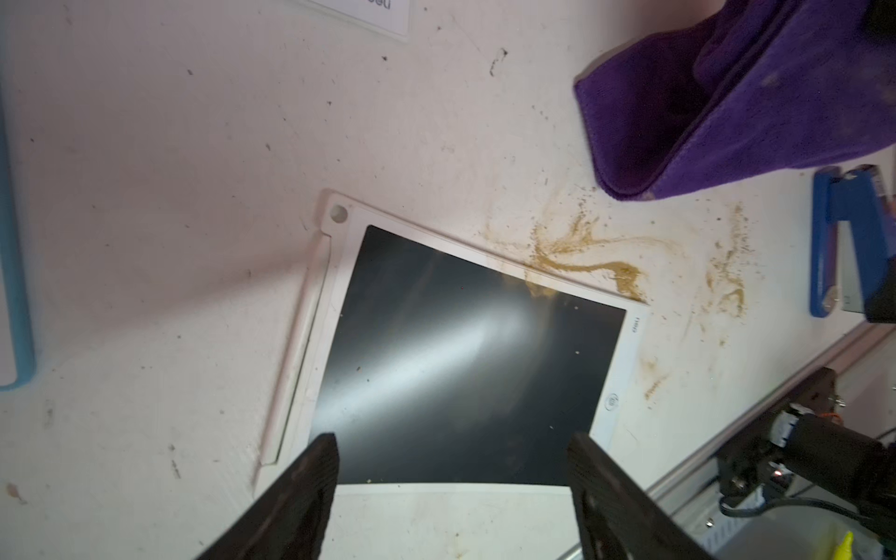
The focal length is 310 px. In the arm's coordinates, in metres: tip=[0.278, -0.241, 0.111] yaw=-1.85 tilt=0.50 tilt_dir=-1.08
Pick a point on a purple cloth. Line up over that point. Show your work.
Purple cloth: pixel (763, 90)
Going straight down, the gripper lands at: (388, 347)
Offset right in the image: about 0.203 m
Offset up in the image: about 0.137 m
Image right, in the arm's axes = (cos(yaw), sin(yaw)) = (cos(-1.85), sin(-1.85)) = (-0.276, -0.961)
Image up, in the arm's axes = (-sin(yaw), cos(yaw)) = (0.961, -0.276)
Move = offset right * image right + offset up * image up = 0.203 * (-0.276, -0.961) + 0.137 * (0.961, -0.276) = (0.076, -0.233) m
Goal = tip + move = (0.278, -0.241) + (0.076, -0.233) = (0.354, -0.474) m
Length of the move = sqrt(0.076^2 + (-0.233)^2) = 0.245 m
Lined up already (within 0.02 m)? 0.245 >= 0.02, so no
